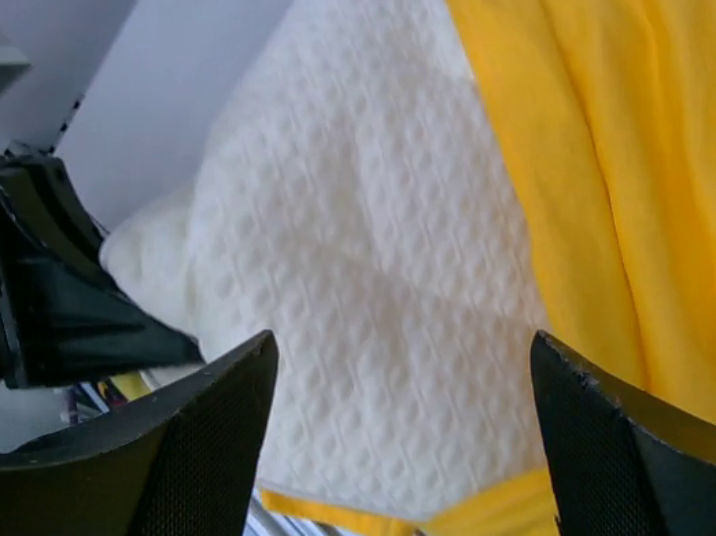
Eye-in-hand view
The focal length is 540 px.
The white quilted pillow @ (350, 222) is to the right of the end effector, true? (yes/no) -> no
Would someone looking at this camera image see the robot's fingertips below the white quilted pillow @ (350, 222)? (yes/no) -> yes
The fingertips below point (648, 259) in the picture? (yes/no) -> yes
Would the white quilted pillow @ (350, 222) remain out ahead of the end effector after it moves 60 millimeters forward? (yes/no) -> yes
